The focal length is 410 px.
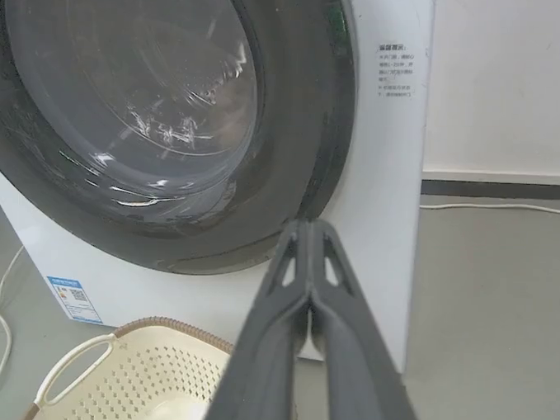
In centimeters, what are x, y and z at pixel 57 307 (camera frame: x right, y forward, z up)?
(-46.3, 85.5, -20.3)

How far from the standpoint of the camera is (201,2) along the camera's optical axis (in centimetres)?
40.3

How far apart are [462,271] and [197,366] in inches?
21.05

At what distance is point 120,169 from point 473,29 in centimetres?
71.9

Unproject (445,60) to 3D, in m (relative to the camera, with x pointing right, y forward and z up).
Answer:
(0.351, 0.835, 0.316)

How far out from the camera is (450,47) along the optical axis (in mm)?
818

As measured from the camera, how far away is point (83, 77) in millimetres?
506

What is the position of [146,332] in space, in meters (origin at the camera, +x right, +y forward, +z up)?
(-0.190, 0.583, -0.175)

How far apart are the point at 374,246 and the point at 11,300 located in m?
0.834

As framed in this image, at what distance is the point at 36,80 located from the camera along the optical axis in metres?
0.498

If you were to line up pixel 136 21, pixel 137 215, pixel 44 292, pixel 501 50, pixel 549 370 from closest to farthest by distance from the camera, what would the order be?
pixel 136 21 < pixel 137 215 < pixel 549 370 < pixel 501 50 < pixel 44 292

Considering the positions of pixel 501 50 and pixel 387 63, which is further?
pixel 501 50

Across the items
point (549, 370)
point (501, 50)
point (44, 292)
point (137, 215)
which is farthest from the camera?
point (44, 292)

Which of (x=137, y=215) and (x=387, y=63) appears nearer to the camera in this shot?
(x=387, y=63)

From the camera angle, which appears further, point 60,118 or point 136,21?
point 60,118

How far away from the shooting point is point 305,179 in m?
0.388

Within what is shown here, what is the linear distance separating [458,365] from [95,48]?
2.236ft

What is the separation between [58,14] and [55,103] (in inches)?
4.29

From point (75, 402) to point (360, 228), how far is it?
433 millimetres

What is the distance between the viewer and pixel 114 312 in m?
0.715

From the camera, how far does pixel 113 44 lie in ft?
1.557

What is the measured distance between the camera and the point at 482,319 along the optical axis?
68.7 cm

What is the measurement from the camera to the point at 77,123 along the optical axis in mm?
532
